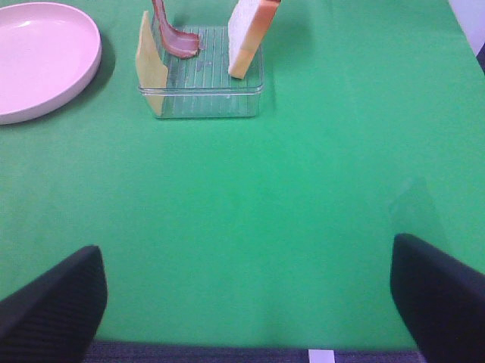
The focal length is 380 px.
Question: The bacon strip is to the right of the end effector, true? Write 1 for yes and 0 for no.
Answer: 0

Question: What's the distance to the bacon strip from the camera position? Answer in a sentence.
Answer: The distance from the camera to the bacon strip is 500mm.

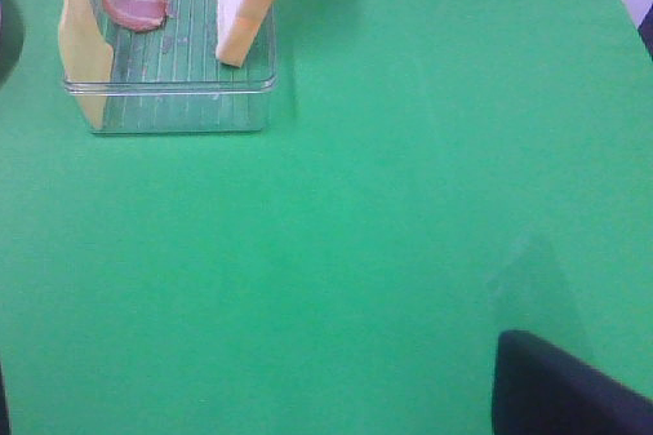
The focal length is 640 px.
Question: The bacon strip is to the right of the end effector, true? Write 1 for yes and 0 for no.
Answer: 0

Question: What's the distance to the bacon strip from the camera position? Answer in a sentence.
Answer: The distance from the camera to the bacon strip is 502mm.

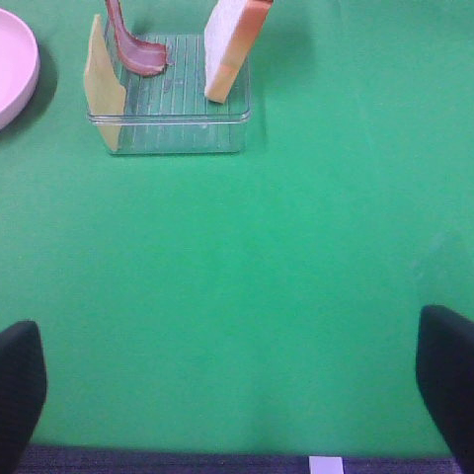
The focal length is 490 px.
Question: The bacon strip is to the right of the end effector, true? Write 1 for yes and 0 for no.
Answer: 0

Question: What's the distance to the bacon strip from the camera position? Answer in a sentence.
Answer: The distance from the camera to the bacon strip is 502mm.

